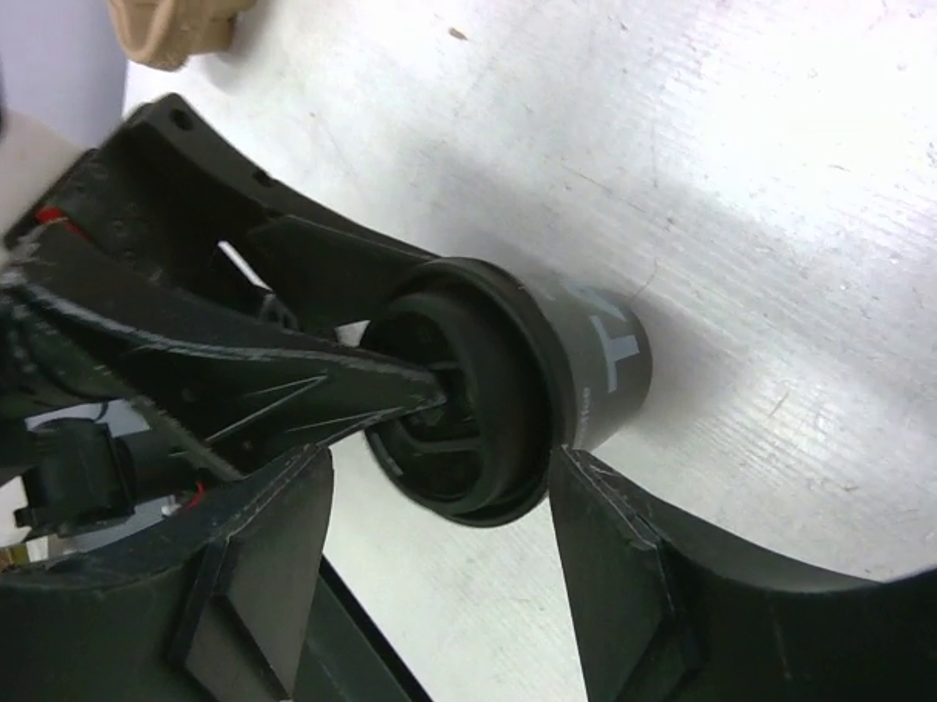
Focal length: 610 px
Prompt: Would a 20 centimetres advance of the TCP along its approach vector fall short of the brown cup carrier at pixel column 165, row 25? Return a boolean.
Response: true

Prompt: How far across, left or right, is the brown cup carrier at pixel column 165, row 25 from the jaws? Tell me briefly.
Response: 16.7 centimetres to the left, more or less.

